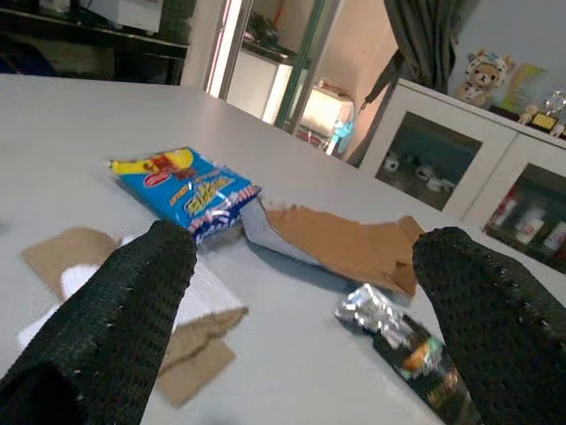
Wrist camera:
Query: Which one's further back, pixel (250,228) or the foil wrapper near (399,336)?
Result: pixel (250,228)
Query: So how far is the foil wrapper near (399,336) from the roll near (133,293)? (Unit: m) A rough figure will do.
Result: 0.25 meters
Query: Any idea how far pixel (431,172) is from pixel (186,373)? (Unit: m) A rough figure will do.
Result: 1.04 meters
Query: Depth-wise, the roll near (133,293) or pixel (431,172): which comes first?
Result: the roll near (133,293)
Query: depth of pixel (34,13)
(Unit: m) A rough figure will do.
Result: 1.04 meters
